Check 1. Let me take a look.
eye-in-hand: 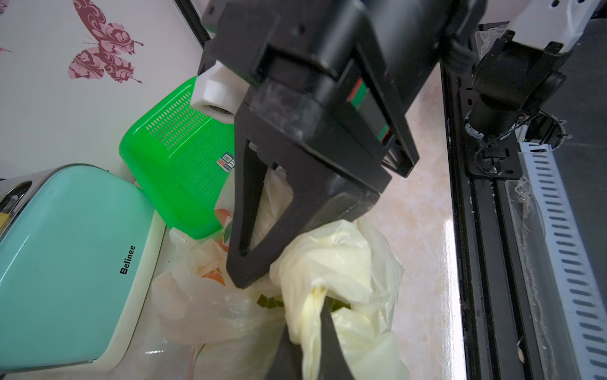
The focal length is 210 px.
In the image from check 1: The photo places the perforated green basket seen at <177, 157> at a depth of 53.6 cm.
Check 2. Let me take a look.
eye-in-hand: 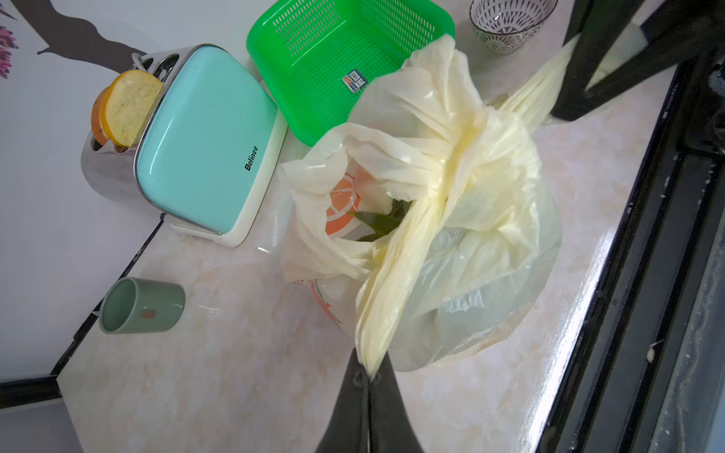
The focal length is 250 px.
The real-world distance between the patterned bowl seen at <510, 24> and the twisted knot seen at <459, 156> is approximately 46.0 cm.
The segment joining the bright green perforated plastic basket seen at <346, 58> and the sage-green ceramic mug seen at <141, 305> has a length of 54.7 cm.
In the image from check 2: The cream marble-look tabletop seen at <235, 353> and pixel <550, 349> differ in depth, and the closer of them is pixel <550, 349>.
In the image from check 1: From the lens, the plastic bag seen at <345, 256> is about 8.3 cm away.
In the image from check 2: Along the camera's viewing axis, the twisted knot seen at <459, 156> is 10.1 cm out.
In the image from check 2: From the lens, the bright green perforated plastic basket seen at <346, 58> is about 52.5 cm away.
